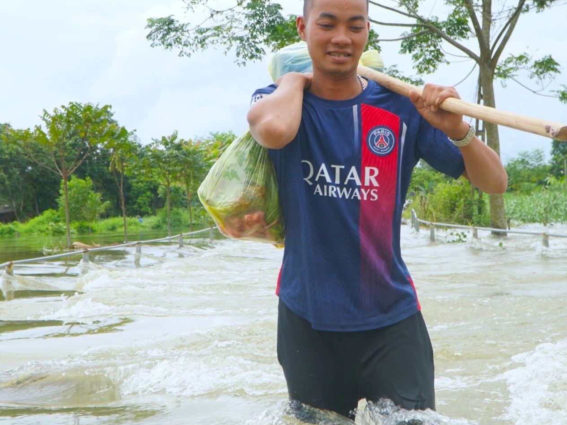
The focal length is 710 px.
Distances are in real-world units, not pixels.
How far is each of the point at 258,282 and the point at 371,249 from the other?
287 inches

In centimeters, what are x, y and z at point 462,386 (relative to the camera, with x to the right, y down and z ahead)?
(93, 90, 368)

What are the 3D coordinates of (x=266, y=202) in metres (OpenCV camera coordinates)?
(-0.05, -0.03, 2.17)

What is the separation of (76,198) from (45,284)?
25.4 meters

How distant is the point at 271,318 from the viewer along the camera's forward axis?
5951mm

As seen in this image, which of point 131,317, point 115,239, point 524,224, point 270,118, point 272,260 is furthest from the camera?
point 115,239

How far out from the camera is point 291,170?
6.84ft

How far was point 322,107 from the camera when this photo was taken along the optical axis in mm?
2083

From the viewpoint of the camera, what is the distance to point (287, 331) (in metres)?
2.13

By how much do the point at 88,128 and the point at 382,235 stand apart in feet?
59.0

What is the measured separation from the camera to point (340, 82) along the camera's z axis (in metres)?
2.09

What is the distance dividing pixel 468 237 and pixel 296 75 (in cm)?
1531

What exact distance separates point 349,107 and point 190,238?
1765 centimetres

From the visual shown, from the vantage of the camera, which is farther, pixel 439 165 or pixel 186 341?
pixel 186 341

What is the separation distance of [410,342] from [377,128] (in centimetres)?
62

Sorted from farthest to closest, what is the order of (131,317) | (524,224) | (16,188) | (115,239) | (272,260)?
(16,188), (115,239), (524,224), (272,260), (131,317)

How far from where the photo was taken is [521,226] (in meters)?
20.3

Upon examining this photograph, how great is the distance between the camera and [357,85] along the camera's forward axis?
6.96 feet

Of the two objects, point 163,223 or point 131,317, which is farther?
point 163,223

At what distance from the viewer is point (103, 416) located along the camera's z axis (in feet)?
10.3

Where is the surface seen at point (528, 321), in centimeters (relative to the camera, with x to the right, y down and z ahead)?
(189, 85, 547)

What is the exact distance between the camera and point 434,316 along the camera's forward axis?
19.8 ft

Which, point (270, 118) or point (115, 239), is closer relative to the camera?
point (270, 118)
